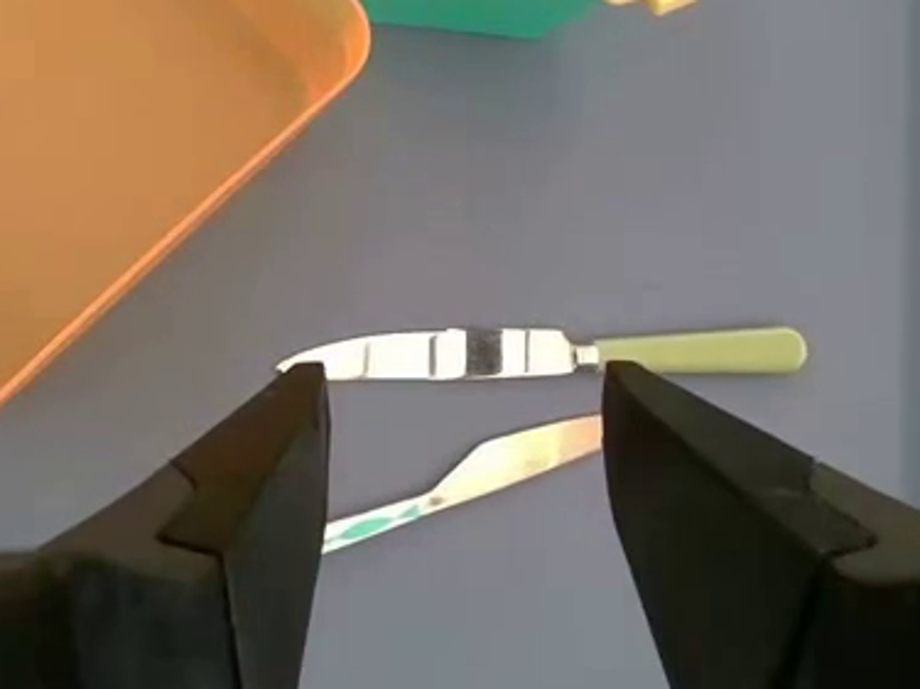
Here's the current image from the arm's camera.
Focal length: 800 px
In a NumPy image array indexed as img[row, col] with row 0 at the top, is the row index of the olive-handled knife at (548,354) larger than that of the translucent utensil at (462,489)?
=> No
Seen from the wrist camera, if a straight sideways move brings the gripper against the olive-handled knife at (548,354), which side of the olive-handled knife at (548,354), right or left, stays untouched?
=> Right
